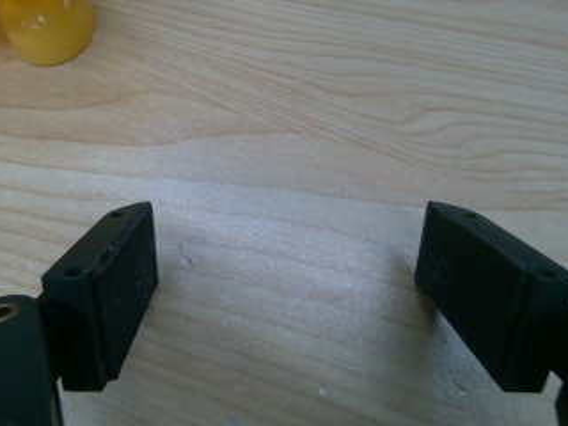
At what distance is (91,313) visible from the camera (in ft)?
0.197

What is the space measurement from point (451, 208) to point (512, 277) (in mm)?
25

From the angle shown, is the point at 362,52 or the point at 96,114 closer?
the point at 96,114

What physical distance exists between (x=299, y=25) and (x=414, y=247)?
3.89 inches

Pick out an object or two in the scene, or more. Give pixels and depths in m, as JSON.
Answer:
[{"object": "bowl", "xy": [13, 25], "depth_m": 0.127}]

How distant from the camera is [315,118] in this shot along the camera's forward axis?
132 mm

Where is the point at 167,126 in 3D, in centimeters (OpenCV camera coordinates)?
(-3.9, -2.9, 12.6)

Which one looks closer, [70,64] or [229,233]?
[229,233]

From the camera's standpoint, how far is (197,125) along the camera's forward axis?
0.127 m

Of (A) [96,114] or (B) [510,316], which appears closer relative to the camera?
(B) [510,316]

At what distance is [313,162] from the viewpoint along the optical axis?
0.405 feet

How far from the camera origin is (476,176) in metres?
0.125

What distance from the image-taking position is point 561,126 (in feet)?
0.448

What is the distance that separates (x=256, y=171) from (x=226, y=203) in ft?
0.048

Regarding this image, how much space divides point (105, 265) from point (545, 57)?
17.0 centimetres

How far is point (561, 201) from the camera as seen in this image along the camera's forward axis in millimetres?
122

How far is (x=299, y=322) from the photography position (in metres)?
0.100

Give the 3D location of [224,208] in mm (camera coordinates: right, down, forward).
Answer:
(-18, -1, 114)
